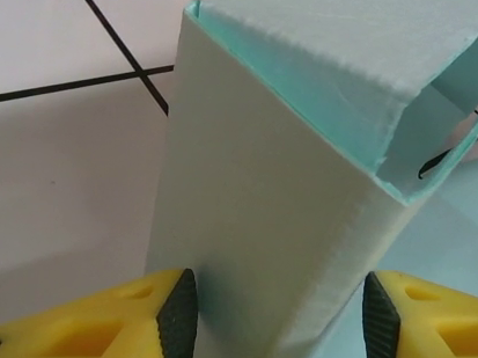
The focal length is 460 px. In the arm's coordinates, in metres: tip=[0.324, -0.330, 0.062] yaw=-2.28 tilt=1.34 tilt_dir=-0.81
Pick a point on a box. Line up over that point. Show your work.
Box: at (287, 190)
Going straight down, the gripper lands at: (280, 291)
Gap right in the image: about -0.012 m
Gap up in the image: about -0.004 m
Image right, in the arm's axes = (cos(yaw), sin(yaw)) = (cos(-2.28), sin(-2.28)) = (-0.651, -0.759)
Image up, in the arm's axes = (-sin(yaw), cos(yaw)) = (0.759, -0.651)
Move = gap right * image right + gap up * image up = -0.012 * (-0.651, -0.759) + (-0.004) * (0.759, -0.651) = (0.005, 0.012) m
New position = tip + move = (0.324, -0.330) + (0.005, 0.012) = (0.329, -0.318) m
Length of the move = sqrt(0.005^2 + 0.012^2) = 0.013 m
Lined up to begin with (within 0.02 m)? 0.013 < 0.02, so yes
